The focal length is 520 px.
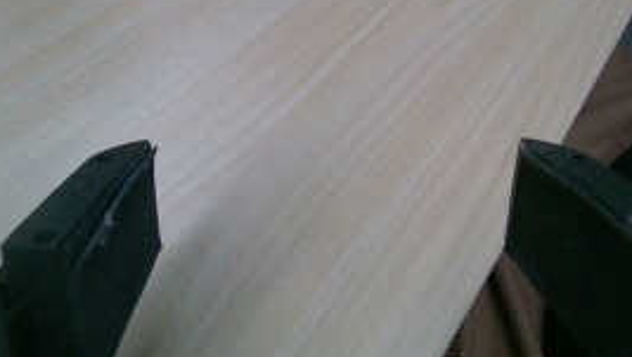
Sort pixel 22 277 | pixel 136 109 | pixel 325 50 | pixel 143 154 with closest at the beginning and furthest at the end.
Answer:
pixel 22 277, pixel 143 154, pixel 136 109, pixel 325 50

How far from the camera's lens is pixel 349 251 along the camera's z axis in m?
0.154

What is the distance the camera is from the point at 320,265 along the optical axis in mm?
149

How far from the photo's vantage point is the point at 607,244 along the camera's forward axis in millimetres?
77

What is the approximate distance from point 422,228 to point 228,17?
96mm

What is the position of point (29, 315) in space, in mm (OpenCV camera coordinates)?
(-37, 18, 65)

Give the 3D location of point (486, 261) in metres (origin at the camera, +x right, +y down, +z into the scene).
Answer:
(0.054, 0.026, 0.169)

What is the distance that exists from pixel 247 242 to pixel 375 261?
0.127 feet

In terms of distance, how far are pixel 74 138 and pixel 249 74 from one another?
58 mm

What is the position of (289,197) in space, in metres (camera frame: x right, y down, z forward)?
(-0.008, 0.005, 0.155)

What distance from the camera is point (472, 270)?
16.6cm

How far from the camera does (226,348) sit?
0.132m

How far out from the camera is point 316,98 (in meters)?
0.172

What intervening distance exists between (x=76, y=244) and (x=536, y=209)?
75mm

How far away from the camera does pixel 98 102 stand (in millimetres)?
145

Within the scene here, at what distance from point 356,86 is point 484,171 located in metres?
0.054

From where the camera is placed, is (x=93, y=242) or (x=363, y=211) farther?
(x=363, y=211)

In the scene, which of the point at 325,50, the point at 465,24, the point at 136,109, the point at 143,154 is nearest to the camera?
the point at 143,154

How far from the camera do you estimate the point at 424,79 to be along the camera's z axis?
0.192 metres

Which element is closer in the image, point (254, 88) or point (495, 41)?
point (254, 88)

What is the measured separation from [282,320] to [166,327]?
30 millimetres

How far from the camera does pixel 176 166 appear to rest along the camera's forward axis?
0.479 ft

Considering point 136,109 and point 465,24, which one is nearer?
point 136,109
